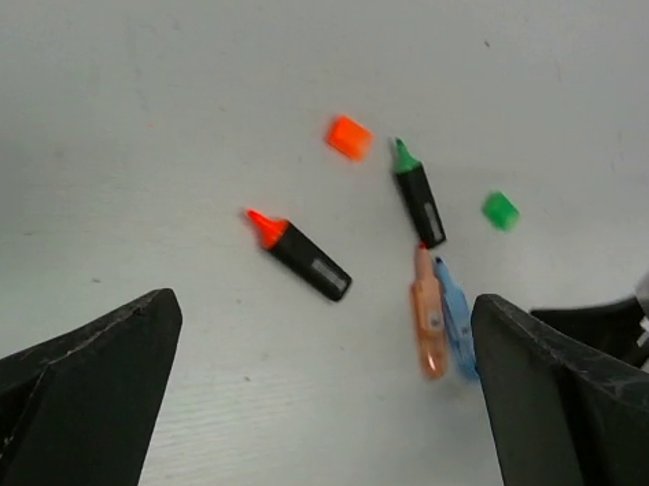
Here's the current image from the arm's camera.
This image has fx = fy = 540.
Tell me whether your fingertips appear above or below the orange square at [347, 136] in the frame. Below
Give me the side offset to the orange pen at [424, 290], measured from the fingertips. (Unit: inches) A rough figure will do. Right 3 in
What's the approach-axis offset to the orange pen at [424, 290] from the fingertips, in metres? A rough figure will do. 0.18 m
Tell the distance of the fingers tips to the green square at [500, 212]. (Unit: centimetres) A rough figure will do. 40 cm
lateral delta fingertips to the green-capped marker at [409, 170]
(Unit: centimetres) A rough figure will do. Right 6 cm
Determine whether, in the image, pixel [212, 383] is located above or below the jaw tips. Below
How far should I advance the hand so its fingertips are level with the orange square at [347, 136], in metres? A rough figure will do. 0.26 m
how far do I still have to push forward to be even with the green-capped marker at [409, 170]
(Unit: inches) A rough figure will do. 10 in
